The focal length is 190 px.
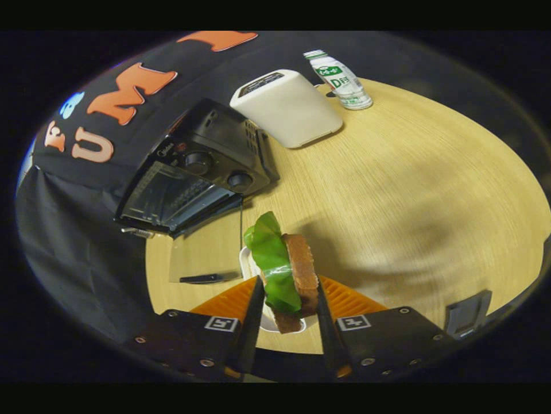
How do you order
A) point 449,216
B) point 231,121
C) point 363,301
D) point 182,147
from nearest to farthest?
point 363,301, point 449,216, point 182,147, point 231,121

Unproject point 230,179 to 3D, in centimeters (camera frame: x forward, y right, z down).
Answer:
(26.4, -6.5, -4.6)

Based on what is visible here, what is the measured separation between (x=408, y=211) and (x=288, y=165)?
20.3 cm

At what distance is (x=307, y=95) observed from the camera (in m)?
0.218

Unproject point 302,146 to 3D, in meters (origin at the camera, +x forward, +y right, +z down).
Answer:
(0.310, 0.046, -0.121)

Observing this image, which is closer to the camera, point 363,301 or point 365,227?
point 363,301

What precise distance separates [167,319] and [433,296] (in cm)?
23.0

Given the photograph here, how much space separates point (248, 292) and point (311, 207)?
168mm

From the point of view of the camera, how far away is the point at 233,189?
276 millimetres

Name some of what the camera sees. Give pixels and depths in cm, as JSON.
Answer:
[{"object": "sandwich", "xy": [286, 273], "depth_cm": 12.1}, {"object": "wooden table", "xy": [404, 190], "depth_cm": 18.4}, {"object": "toaster oven", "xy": [197, 172], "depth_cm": 23.1}]

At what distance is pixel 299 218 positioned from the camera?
254 millimetres

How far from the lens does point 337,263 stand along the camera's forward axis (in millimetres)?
198

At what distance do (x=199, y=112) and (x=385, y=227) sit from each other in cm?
30.2

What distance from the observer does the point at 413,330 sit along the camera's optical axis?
4.5 centimetres

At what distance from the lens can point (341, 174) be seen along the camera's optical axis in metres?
0.244

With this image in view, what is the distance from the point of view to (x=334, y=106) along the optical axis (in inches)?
12.70

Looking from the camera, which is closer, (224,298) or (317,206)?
(224,298)

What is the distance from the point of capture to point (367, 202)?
0.207 metres
